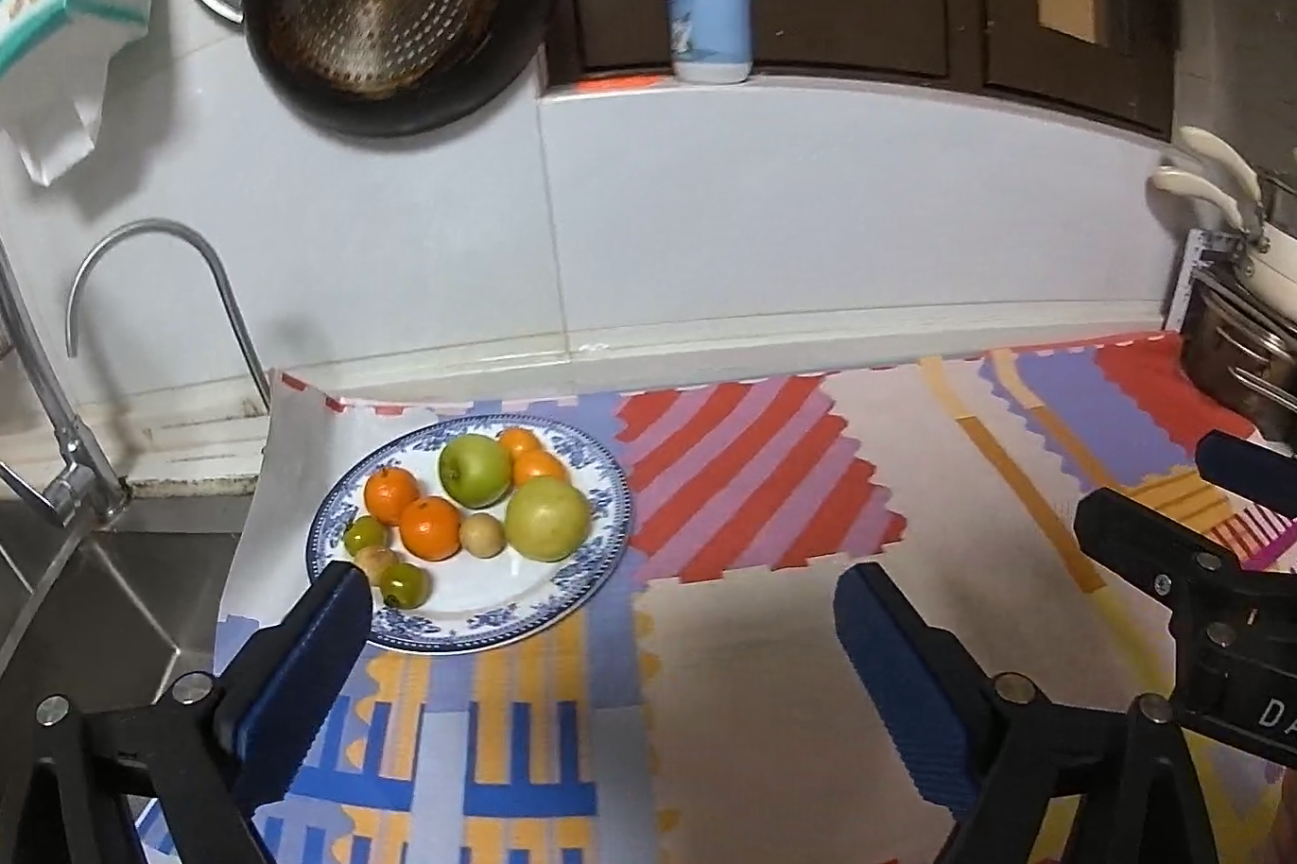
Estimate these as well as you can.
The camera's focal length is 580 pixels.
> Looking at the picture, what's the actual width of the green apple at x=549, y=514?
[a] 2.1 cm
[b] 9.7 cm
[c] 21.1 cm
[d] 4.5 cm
d
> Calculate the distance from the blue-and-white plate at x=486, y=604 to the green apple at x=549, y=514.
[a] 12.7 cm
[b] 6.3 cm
b
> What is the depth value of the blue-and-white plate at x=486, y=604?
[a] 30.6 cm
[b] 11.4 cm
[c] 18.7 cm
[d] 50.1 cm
a
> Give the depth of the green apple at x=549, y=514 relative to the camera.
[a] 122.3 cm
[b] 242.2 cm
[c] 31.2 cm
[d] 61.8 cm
c
